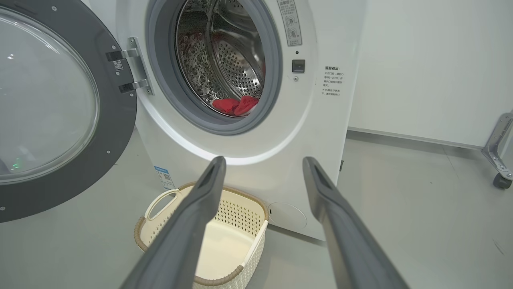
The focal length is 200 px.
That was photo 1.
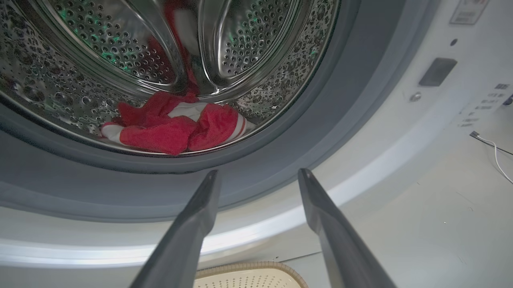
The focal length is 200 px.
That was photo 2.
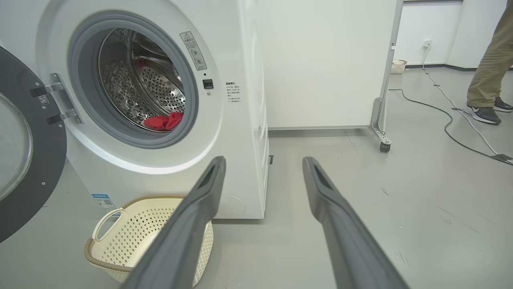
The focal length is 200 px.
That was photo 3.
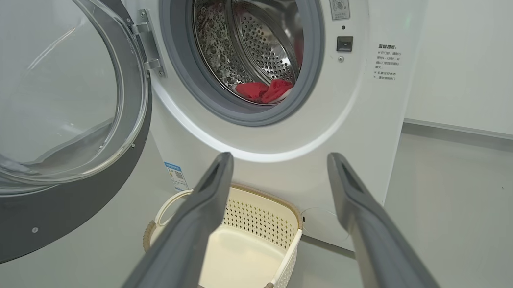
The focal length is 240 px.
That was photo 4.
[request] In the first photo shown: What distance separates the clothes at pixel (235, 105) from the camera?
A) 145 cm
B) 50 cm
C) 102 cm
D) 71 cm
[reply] B) 50 cm
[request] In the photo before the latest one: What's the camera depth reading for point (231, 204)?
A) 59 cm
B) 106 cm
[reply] A) 59 cm
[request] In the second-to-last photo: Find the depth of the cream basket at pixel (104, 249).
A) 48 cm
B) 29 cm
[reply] A) 48 cm
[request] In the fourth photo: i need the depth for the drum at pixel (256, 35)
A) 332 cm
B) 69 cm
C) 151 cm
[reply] B) 69 cm
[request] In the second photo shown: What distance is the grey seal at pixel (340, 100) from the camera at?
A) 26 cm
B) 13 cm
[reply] B) 13 cm
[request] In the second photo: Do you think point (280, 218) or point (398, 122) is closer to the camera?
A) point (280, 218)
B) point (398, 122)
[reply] B) point (398, 122)
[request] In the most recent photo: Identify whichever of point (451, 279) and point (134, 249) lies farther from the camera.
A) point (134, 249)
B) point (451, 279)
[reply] A) point (134, 249)
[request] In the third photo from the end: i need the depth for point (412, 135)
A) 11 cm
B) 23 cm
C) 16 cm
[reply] C) 16 cm
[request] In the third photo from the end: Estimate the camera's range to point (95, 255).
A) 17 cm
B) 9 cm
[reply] A) 17 cm
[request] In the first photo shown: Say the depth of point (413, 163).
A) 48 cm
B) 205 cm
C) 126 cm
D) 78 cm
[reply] D) 78 cm
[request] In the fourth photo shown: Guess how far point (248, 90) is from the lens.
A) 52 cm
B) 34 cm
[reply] A) 52 cm
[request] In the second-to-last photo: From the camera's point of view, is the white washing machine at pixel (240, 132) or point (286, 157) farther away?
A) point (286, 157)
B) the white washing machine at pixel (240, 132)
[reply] A) point (286, 157)
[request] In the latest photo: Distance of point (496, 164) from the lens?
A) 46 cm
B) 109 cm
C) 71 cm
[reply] C) 71 cm
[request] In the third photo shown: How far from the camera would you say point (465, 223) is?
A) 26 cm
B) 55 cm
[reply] B) 55 cm
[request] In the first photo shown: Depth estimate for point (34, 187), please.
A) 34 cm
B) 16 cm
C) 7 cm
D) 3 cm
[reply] A) 34 cm
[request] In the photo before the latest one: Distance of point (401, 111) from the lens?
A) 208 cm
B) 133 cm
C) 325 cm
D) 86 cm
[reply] B) 133 cm
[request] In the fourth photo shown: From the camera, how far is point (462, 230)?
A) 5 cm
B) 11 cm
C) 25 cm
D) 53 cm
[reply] D) 53 cm
